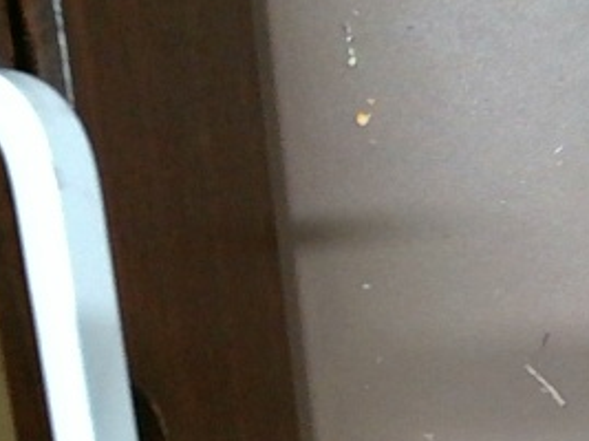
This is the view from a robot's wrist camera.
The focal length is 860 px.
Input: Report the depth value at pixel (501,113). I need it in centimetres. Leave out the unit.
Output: 26
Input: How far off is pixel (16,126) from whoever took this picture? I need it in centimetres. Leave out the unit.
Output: 13
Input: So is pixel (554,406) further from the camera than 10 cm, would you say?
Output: yes
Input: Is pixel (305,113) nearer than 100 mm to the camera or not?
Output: no
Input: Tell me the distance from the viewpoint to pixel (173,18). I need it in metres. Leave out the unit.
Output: 0.23
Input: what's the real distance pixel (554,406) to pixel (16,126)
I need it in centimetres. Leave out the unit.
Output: 19
